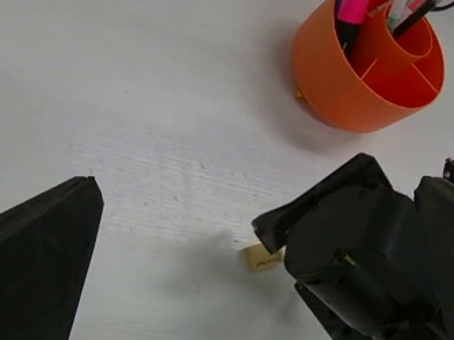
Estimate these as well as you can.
What left-right shift would put the TCP in line with the orange organiser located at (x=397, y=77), in mm? Return JSON. Count right as positive.
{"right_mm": 128}

What's the approach-axis offset to the orange organiser from the fingertips, in mm? Return JSON.
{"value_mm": 301}

